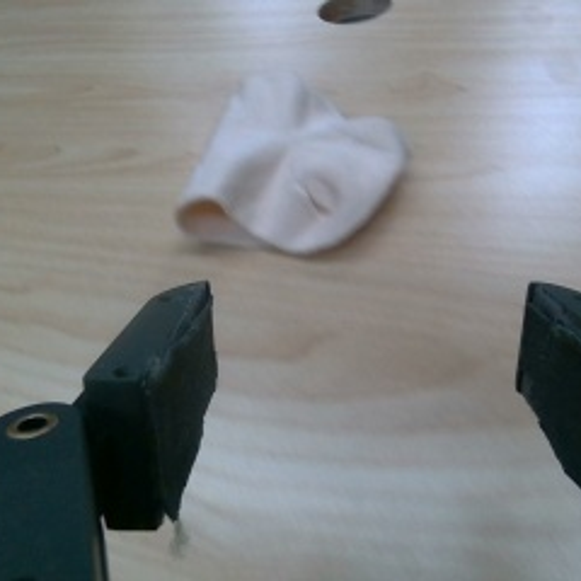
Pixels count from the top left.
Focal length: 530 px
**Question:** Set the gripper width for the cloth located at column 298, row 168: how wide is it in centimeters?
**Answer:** Roughly 7.7 cm

